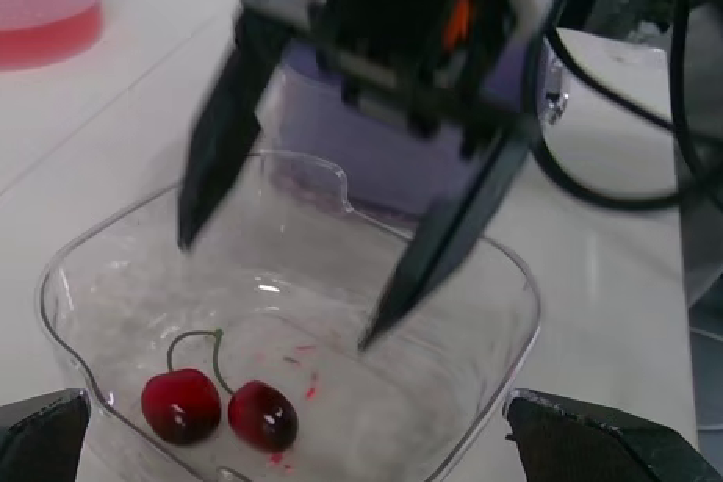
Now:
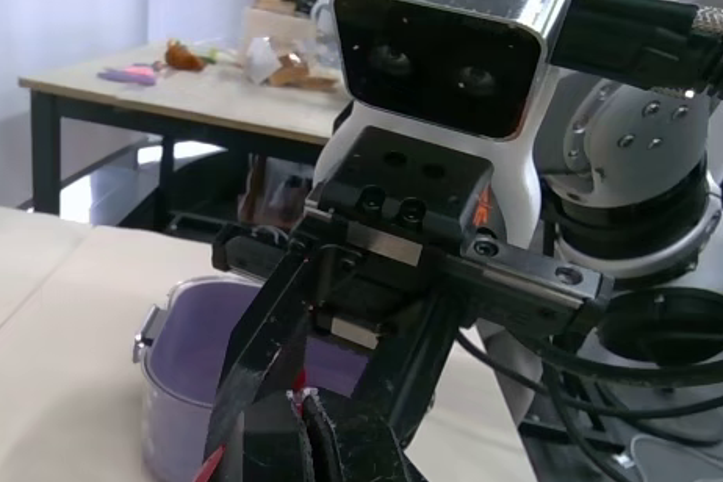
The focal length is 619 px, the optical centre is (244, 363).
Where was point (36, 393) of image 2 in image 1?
[191, 109]
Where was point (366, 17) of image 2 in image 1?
moved
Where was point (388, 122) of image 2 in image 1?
out of view
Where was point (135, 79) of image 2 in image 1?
out of view
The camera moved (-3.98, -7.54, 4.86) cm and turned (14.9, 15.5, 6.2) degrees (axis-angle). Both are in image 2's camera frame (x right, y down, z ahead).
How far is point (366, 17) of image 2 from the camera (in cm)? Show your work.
Match in image 1: it moved, so can't triangulate
Estimated depth ≈ 11.8 cm
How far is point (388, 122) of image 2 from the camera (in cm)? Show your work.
Match in image 1: out of view, so can't triangulate
Estimated depth ≈ 15.0 cm
